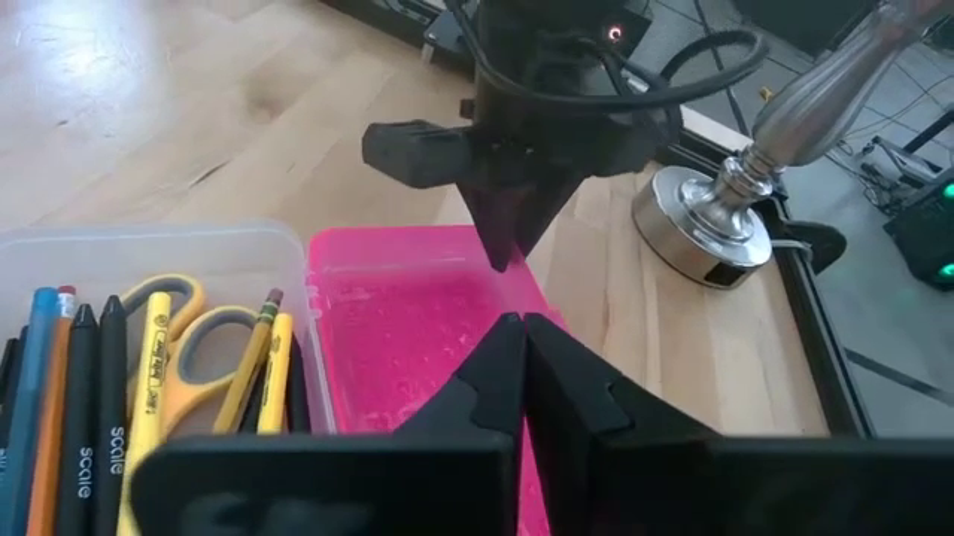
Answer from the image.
The axial distance from the jaws to the blue pen at pixel [27, 407] is 60 mm.
Seen from the wrist camera, the black pen at pixel [75, 492] sits off the gripper axis vertically, at 81 mm down.
Seen from the gripper's frame, the fingertips reach the yellow highlighter at pixel [146, 425] by moving 145 mm left, 74 mm down and 65 mm forward.
From the fingertips, the distance to the yellow-handled scissors at pixel [194, 322] comes to 190 mm.
The gripper is lined up with the blue pen at pixel [27, 407] once it moves 186 mm left and 61 mm down.
For the fingers to line up with the black pen at pixel [75, 492], the hand should shift 156 mm left.
